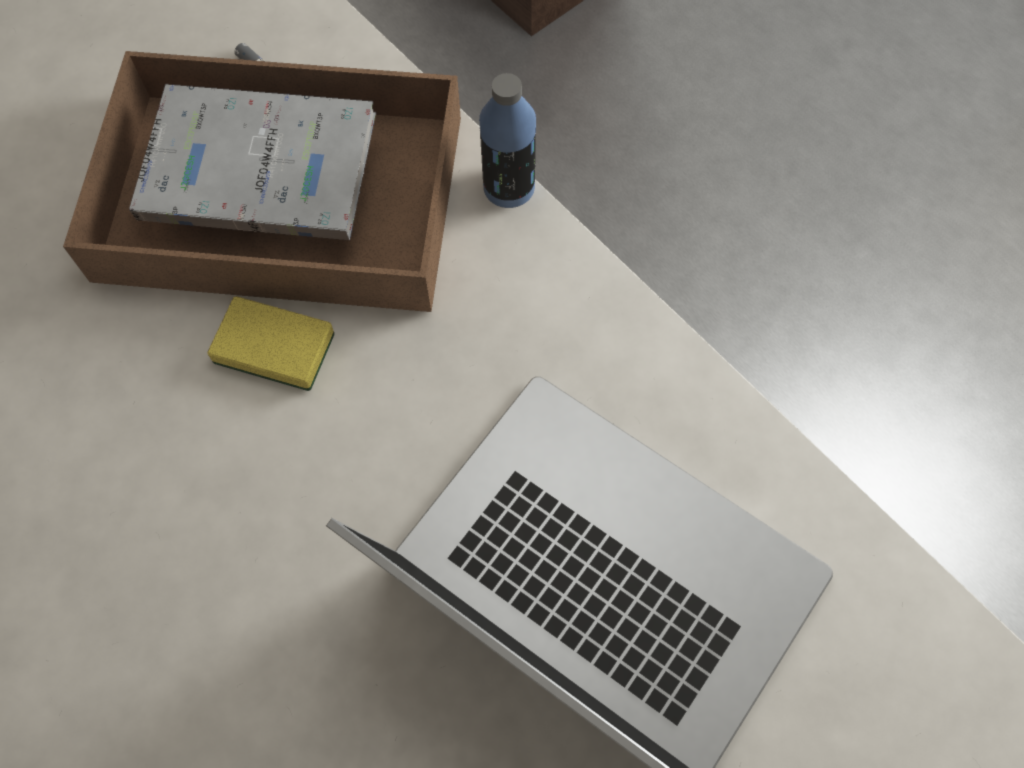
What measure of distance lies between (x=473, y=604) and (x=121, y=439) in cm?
40.5

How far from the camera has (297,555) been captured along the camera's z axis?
1.048 metres

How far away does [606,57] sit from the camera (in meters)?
2.502

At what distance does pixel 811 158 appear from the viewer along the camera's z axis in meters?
2.379

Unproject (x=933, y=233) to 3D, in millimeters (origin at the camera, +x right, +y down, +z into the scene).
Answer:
(906, -323, 2296)

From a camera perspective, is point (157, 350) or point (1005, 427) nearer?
point (157, 350)

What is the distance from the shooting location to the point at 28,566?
1.046m

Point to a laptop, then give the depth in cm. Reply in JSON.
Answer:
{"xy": [609, 578], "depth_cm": 102.2}

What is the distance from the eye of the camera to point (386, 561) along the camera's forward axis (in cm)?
81.4

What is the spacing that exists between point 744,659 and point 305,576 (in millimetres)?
425

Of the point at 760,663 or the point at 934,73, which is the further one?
the point at 934,73

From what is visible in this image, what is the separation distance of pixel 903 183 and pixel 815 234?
0.804 ft

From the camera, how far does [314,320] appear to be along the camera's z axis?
112.7cm

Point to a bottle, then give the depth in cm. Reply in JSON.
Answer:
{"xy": [508, 144], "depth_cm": 110.3}

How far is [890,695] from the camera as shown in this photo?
98.8cm

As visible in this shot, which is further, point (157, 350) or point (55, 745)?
point (157, 350)

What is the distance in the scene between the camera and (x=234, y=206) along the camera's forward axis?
3.721 feet

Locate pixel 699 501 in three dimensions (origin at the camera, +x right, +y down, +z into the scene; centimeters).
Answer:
(18.5, 11.6, 105.4)

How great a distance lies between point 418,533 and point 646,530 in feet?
0.730
